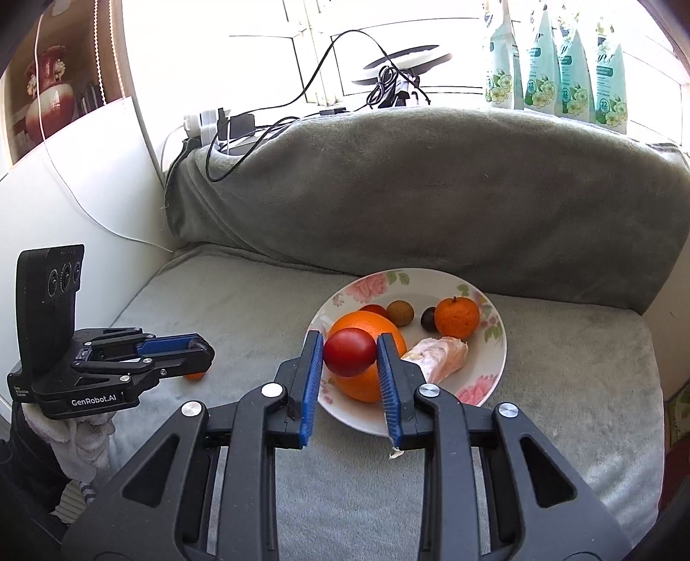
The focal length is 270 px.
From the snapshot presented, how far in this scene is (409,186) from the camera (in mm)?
236

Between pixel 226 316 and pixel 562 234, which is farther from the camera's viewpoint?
pixel 226 316

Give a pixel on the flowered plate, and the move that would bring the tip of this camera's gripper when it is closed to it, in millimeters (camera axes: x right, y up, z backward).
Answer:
[496, 358], offset (118, -32, -50)

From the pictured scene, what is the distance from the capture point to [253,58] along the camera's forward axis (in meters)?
0.597

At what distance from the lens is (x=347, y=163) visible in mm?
238

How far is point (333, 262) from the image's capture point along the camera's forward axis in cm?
34.2

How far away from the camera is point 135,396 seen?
0.107m

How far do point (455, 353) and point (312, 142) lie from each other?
230 mm

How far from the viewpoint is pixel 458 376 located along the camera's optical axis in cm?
19.4

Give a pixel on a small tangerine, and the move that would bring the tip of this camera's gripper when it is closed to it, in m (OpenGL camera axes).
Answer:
[457,318], offset (0.089, -0.001, -0.071)

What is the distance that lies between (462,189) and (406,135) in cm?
6.9

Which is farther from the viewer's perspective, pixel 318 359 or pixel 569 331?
pixel 569 331

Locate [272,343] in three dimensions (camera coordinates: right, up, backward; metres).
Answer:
(-0.081, -0.078, -0.278)

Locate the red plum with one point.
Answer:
(348, 352)

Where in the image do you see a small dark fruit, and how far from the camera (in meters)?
(428, 318), 0.242 meters

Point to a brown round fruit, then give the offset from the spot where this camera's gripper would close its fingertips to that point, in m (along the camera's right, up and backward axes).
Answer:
(400, 313), offset (0.051, -0.003, -0.120)

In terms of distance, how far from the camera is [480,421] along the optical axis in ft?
0.210

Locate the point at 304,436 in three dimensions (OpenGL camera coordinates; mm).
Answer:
(-12, -46, -64)

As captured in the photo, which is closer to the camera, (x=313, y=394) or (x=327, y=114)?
(x=313, y=394)

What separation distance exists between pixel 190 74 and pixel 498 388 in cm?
79.9

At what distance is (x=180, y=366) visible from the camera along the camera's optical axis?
0.484 feet

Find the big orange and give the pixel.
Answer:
(367, 328)

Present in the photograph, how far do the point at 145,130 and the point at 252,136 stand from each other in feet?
0.923
